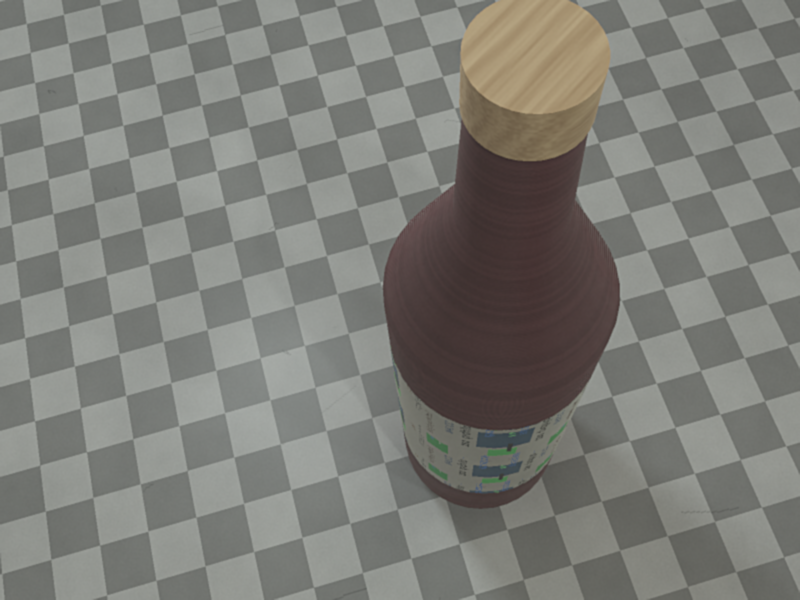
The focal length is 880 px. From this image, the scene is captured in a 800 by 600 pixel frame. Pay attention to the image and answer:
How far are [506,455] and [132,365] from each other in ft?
0.769

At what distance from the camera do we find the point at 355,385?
46.7cm

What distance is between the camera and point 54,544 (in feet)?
1.447

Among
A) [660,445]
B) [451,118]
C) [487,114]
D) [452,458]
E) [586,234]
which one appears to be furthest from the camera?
[451,118]

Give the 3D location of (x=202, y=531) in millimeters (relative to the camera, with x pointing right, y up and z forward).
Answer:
(-99, -116, 440)

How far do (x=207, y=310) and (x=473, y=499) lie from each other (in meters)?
0.181

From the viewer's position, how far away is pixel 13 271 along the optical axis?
1.651 feet

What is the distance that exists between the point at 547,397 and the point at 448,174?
0.264m

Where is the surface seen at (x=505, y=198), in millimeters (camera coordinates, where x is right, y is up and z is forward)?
(24, 23, 204)

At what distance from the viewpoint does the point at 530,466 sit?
1.218 ft

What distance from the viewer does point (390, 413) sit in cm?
46.0

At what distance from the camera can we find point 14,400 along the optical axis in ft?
1.550

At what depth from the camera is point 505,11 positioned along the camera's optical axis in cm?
18.2

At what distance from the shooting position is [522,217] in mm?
210

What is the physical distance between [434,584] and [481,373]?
201mm

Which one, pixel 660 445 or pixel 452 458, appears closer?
pixel 452 458

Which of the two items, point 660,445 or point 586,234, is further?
point 660,445
